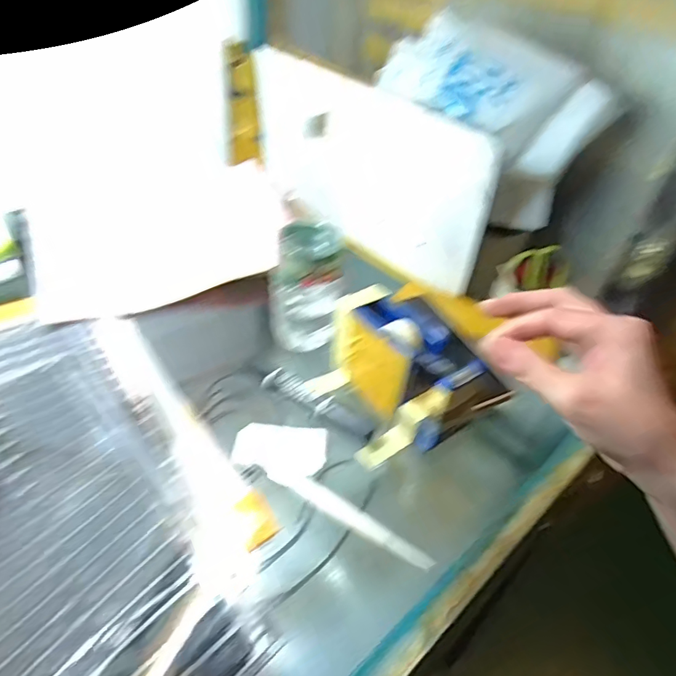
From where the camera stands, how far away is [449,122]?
19.13 inches

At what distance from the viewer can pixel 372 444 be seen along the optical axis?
394mm

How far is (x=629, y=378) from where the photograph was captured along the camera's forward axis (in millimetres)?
245

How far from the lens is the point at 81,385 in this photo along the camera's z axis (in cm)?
41.4

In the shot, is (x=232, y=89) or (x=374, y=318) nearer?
(x=374, y=318)

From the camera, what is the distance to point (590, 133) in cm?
45.4

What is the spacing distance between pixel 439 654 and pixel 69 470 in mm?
958

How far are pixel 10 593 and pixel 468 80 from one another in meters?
0.58

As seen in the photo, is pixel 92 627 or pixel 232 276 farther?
pixel 232 276

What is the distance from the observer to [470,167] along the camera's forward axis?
48.7cm

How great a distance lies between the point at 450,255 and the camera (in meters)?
0.56

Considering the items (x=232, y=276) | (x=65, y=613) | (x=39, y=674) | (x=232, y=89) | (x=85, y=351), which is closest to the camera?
(x=39, y=674)

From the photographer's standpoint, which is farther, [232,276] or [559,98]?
[232,276]

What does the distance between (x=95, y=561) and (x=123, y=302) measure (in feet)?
1.00

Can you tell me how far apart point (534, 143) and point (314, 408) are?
1.183ft

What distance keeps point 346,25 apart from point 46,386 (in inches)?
27.12

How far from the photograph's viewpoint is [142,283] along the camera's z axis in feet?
1.78

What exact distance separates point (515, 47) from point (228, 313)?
1.380 feet

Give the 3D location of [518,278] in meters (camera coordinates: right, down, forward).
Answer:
(0.214, -0.070, 0.553)

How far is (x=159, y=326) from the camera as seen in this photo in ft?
1.62

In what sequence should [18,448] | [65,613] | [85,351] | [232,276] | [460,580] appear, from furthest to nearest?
[232,276]
[85,351]
[18,448]
[460,580]
[65,613]

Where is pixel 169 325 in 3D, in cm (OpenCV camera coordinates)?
(-17.8, -1.3, 49.5)

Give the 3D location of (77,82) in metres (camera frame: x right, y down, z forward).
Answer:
(-0.502, -0.493, 0.900)
